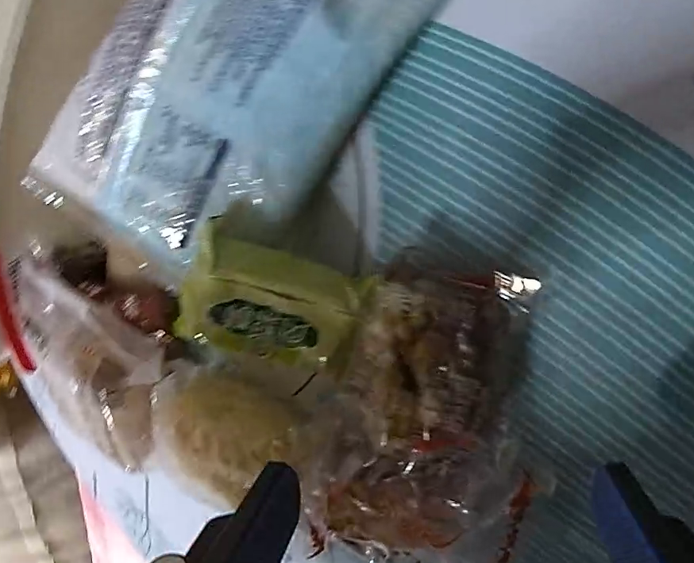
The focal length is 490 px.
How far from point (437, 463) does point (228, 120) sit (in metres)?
0.14

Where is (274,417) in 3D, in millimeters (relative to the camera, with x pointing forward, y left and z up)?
(205, 33, -58)

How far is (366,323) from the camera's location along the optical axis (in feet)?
0.54

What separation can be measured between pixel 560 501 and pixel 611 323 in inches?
2.64

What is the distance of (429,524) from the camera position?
6.27 inches

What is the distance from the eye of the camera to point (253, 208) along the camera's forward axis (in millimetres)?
170

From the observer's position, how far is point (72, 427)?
25.8cm

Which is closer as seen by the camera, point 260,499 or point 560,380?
point 260,499

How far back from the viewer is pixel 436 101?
14.8 cm

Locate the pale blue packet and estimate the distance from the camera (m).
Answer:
[237,56], 0.145 m

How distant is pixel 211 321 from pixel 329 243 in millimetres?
52

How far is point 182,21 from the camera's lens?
14.1cm

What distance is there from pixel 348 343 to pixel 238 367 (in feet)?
0.26

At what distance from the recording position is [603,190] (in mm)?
122

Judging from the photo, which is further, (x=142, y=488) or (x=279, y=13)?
(x=142, y=488)

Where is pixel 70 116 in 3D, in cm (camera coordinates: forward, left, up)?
(16.5, 11.4, 6.8)

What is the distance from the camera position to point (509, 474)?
0.15 metres

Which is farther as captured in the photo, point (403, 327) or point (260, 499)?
point (403, 327)
